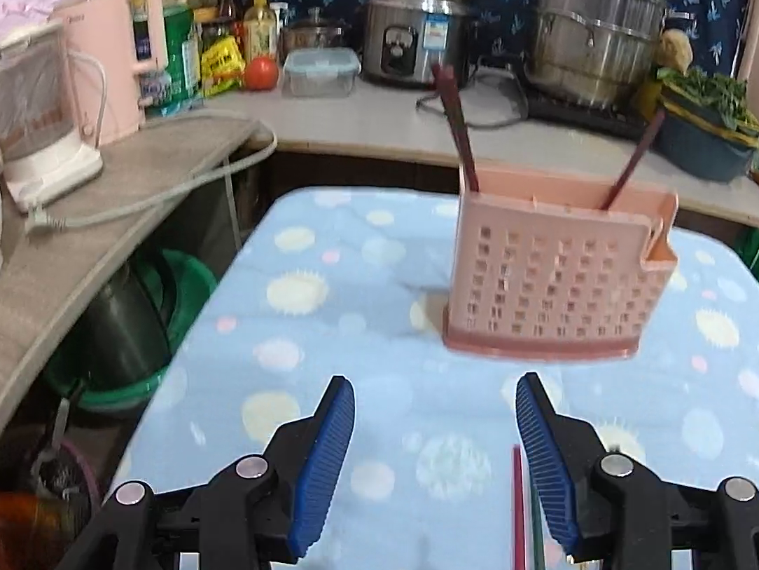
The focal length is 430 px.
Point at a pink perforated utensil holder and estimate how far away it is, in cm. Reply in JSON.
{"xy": [555, 272], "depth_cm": 31.4}
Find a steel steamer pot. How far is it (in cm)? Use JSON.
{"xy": [597, 19], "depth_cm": 64.8}
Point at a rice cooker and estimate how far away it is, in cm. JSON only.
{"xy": [415, 34], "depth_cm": 76.2}
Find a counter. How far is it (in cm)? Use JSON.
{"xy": [363, 125], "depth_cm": 67.3}
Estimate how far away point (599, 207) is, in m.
0.34
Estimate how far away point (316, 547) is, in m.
0.22
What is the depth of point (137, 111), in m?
0.54
